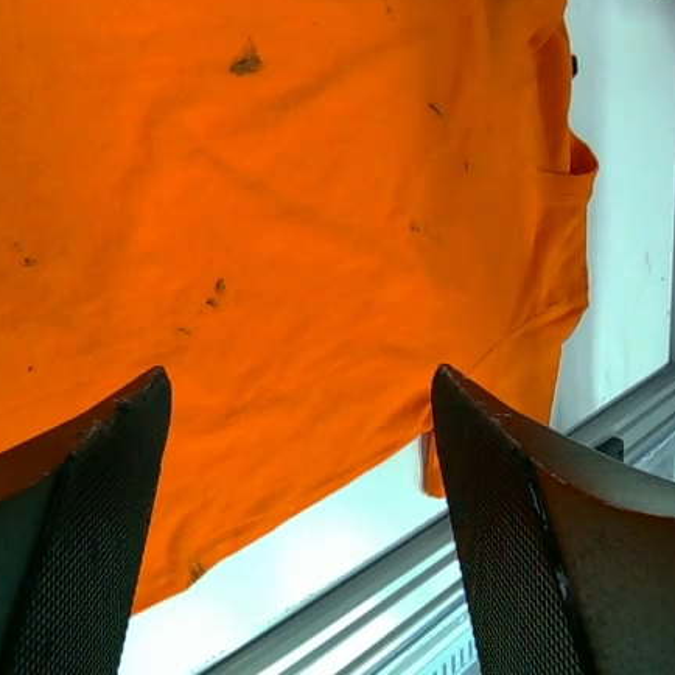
Question: Which direction and how far sideways to align the fingertips with the orange cloth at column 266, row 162 in cm? Count right as positive.
Answer: -1.8

Question: remaining end effector advance to the orange cloth in cm?
Answer: 18.0

